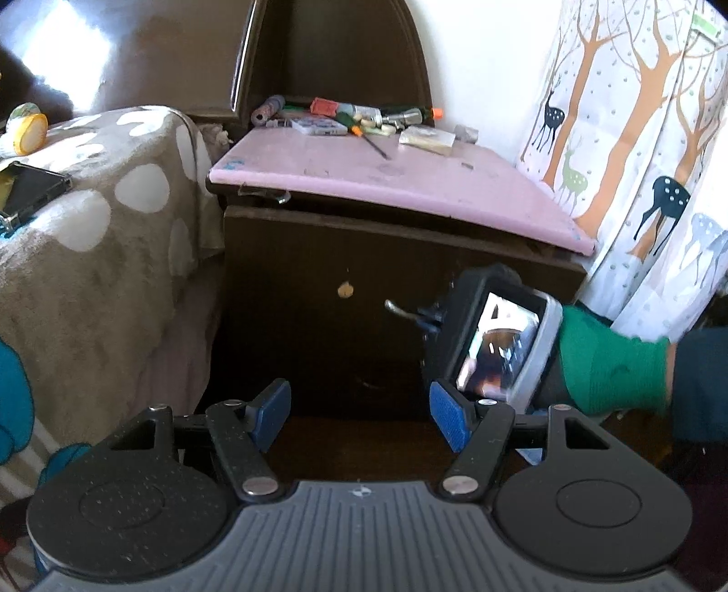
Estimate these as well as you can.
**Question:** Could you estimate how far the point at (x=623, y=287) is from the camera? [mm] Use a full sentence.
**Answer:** Looking through the camera, the point at (x=623, y=287) is about 395 mm away.

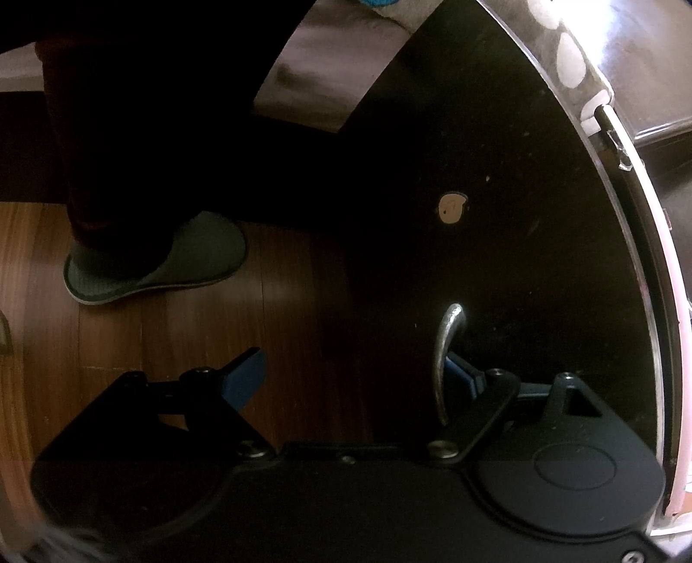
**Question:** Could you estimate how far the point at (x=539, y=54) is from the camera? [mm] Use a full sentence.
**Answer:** Looking through the camera, the point at (x=539, y=54) is about 223 mm away.

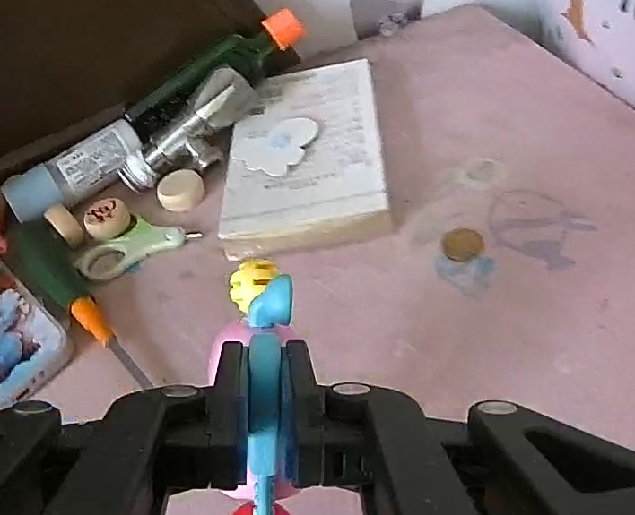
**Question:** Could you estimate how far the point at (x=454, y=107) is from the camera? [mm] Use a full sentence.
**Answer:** Looking through the camera, the point at (x=454, y=107) is about 387 mm away.

